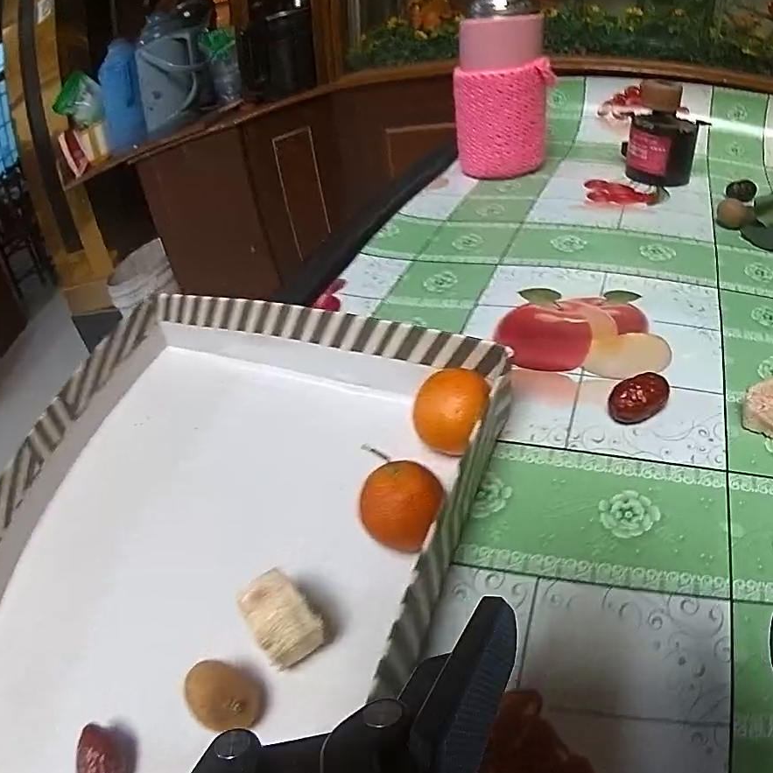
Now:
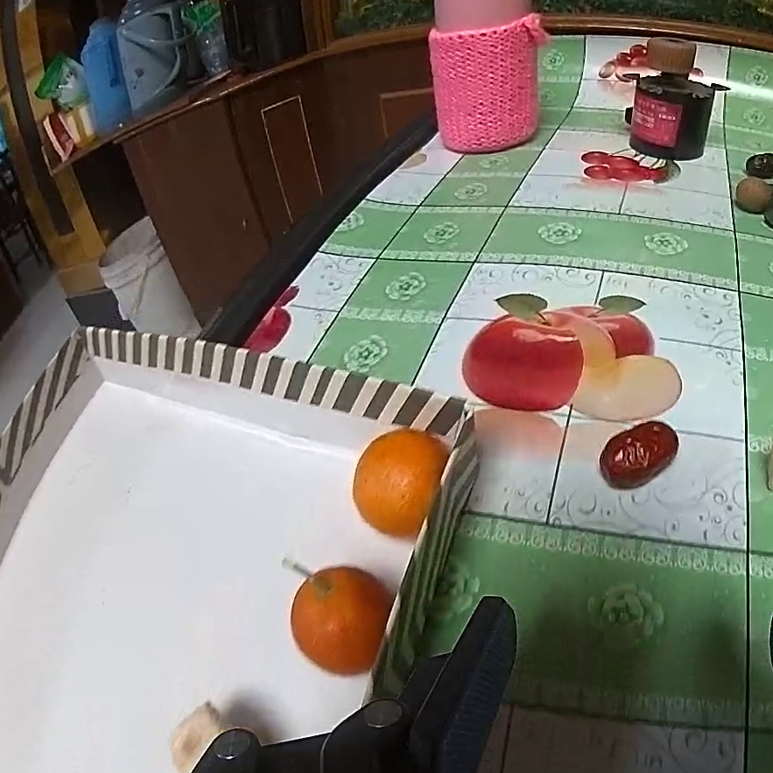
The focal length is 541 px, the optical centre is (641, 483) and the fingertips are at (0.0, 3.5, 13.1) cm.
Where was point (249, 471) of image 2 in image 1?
[315, 410]
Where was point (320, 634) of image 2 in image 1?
[388, 503]
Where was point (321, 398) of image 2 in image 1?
[384, 349]
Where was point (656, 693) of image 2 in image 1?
[655, 569]
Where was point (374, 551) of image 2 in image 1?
[429, 460]
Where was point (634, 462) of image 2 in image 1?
[635, 400]
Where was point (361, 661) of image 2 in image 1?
[418, 535]
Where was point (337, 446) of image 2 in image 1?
[394, 392]
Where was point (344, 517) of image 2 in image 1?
[404, 436]
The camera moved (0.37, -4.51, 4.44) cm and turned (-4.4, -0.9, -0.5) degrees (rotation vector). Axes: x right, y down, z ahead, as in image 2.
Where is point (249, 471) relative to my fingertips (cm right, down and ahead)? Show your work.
Match in image 1: (315, 410)
Lens distortion: too large to triangulate
Depth by eye: about 16.4 cm
Right of the camera: about -14.7 cm
Down from the camera: about -0.4 cm
From the fingertips = (right, down, depth) - fingertips = (-14.7, -0.4, 16.4) - (0.0, 3.5, 13.1) = (-14.7, -3.9, 3.3) cm
Would the fingertips close on that exact spot? no
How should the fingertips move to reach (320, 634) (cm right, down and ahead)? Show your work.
Match in image 1: (388, 503)
Lens distortion: too large to triangulate
Depth by eye: about 12.0 cm
Right of the camera: about -8.4 cm
Down from the camera: about 4.0 cm
From the fingertips = (right, down, depth) - fingertips = (-8.4, 4.0, 12.0) - (0.0, 3.5, 13.1) = (-8.4, 0.5, -1.1) cm
Would the fingertips close on that exact spot? no
